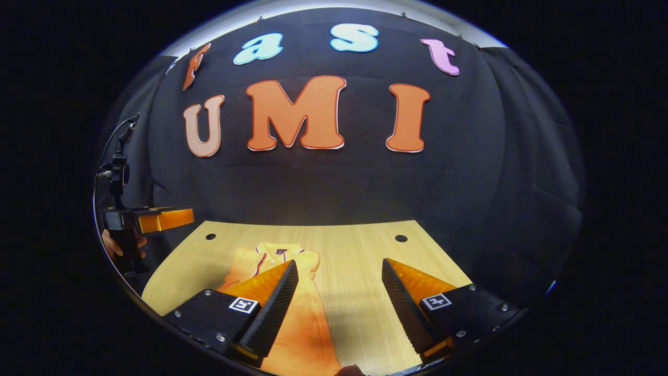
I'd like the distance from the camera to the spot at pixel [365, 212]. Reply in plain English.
The camera is separated from the spot at pixel [365, 212] by 0.709 m.
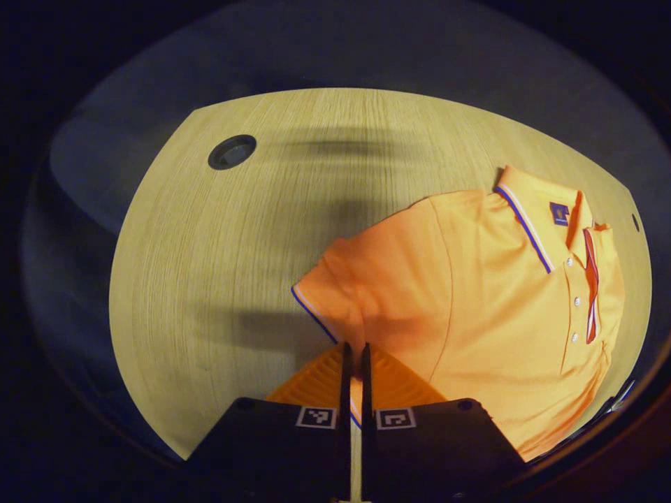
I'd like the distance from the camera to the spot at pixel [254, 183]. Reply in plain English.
The camera is separated from the spot at pixel [254, 183] by 0.191 m.
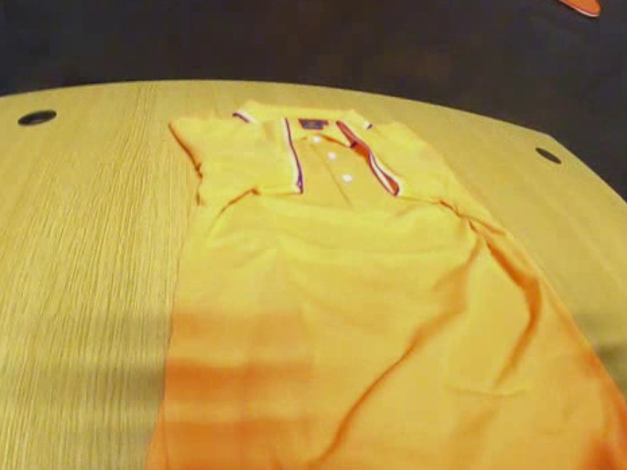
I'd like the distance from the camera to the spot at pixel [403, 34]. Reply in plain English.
The camera is separated from the spot at pixel [403, 34] by 0.674 m.
